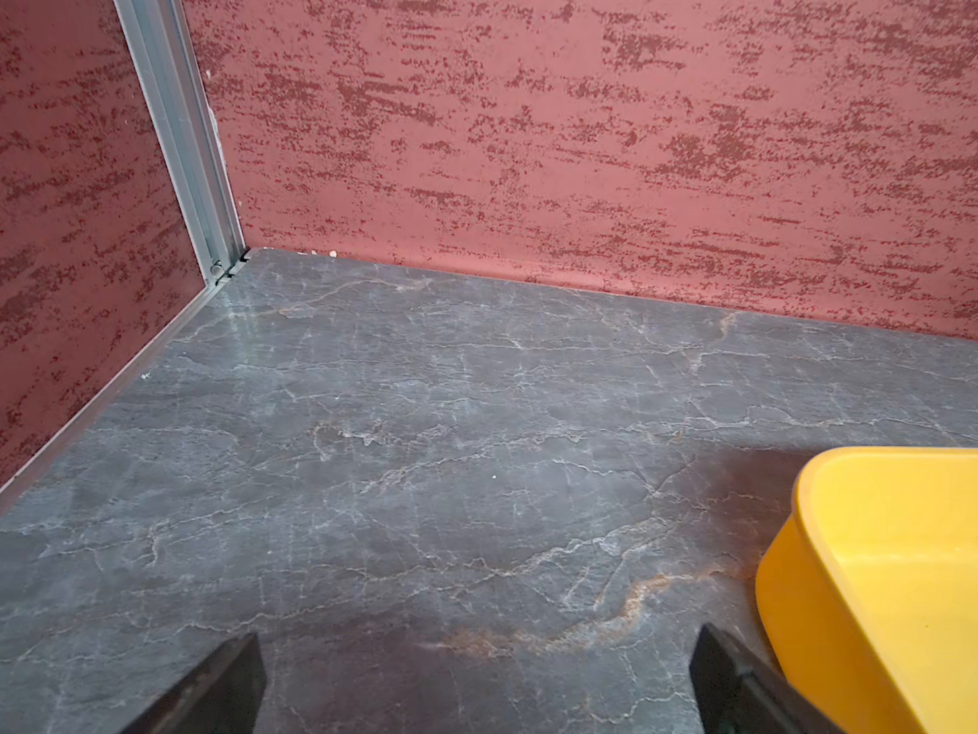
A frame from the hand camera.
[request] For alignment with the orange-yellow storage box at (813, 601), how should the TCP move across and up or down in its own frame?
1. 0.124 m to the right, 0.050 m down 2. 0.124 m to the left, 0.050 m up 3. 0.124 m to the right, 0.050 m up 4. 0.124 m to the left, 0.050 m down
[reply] 1. 0.124 m to the right, 0.050 m down
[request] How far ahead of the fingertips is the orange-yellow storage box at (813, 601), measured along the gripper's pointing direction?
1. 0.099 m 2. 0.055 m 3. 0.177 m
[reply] 2. 0.055 m
